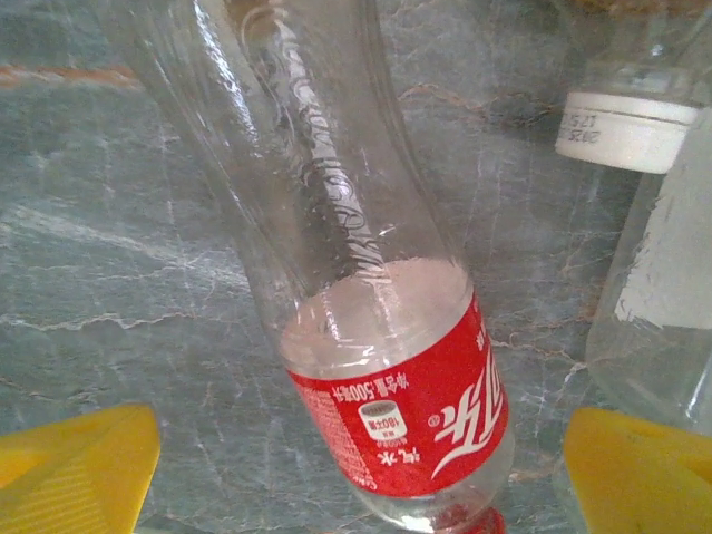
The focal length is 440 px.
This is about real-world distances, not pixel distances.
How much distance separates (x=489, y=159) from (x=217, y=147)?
3.60 inches

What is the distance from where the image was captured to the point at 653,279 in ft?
0.47

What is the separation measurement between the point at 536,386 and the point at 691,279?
0.08 metres

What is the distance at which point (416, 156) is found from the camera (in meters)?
0.15

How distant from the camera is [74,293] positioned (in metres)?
0.16

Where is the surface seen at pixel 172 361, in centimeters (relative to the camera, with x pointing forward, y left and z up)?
(17.0, 7.2, -3.7)

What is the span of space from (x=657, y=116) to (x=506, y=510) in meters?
0.20

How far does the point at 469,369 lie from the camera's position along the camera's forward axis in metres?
0.12

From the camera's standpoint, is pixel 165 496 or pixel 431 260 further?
pixel 165 496

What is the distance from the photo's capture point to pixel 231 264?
0.16m

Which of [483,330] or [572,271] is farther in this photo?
[572,271]

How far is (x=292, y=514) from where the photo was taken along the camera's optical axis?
0.21 m

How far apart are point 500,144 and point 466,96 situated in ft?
0.07

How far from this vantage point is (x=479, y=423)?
0.12m

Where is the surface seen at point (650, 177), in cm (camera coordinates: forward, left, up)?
(15.0, -10.3, 3.1)

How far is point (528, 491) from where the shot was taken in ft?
0.70

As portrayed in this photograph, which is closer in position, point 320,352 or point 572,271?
point 320,352

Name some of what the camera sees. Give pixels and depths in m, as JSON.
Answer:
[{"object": "red-labelled bottle", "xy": [391, 367], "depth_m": 0.106}]
